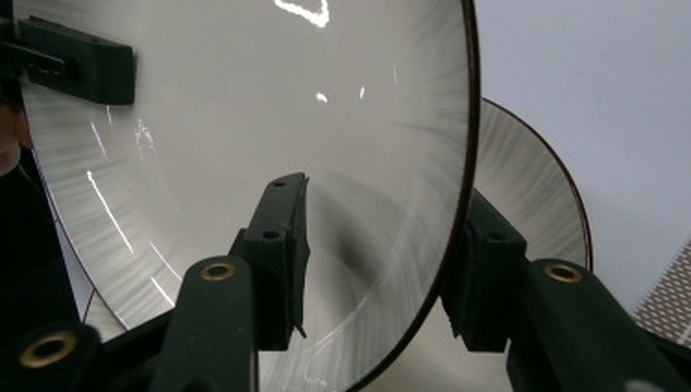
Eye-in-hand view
lens-to-point 684,330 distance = 4.9 in
depth to point 488,322 = 2.9 in
deeper of point 71,93 and point 483,381 = Point 71,93
larger camera distance point 89,259 or point 529,298 = Point 89,259
point 684,330–point 653,304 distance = 0.4 in
point 653,304 z-depth = 5.2 in
